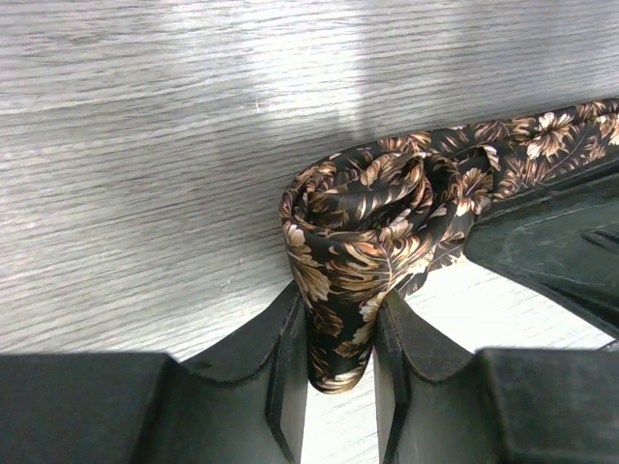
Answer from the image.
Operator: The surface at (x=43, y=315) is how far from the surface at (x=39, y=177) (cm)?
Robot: 4.3cm
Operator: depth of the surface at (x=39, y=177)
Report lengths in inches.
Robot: 4.4in
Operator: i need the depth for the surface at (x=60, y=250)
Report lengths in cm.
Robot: 12.3cm
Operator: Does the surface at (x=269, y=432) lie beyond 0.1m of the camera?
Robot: Nope
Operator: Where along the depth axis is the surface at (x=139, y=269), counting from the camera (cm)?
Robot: 13.5cm
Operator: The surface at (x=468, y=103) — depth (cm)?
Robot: 15.4cm
